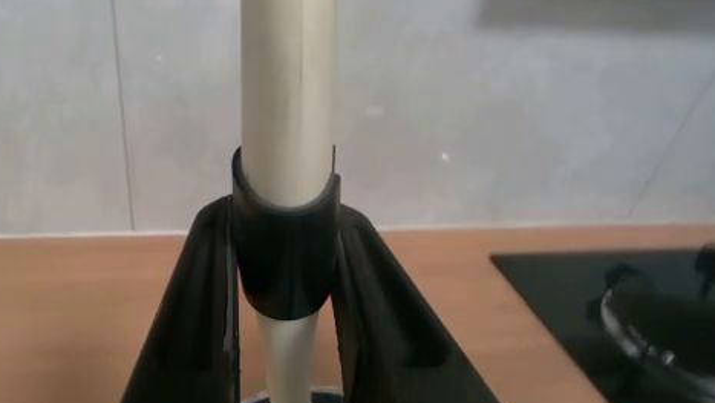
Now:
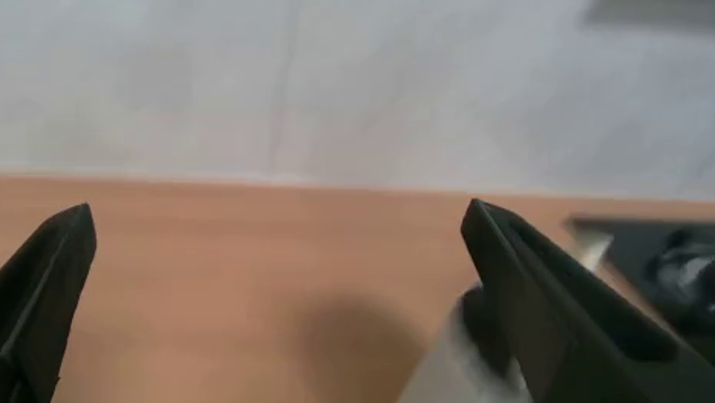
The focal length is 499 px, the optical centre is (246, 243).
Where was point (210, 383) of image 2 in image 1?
out of view
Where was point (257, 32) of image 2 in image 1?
[75, 57]
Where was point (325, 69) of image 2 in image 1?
[169, 96]
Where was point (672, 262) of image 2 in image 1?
[612, 305]
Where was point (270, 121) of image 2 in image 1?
[117, 161]
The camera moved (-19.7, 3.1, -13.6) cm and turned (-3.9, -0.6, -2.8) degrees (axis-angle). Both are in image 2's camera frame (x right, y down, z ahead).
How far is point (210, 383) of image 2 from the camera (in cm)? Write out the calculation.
Match in image 1: out of view, so can't triangulate
Estimated depth ≈ 51.2 cm
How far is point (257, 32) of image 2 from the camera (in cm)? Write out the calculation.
Match in image 1: (75, 57)
Lens distortion: small
Without the rotation = (75, 57) rotated by (3.9, 0.6, 2.8) degrees = (86, 10)
Disparity in x = 86 - 257 = -171 px
Pixels from centre = 86 - 246 = -160 px
Depth = (focal length * move right - pixels from centre * move ahead) / disparity = (499 * (-19.7) - (-160) * (-13.6)) / (-171) = (-9830.3 - 2176) / (-171) = -12006.3 / (-171) = 70.2 cm
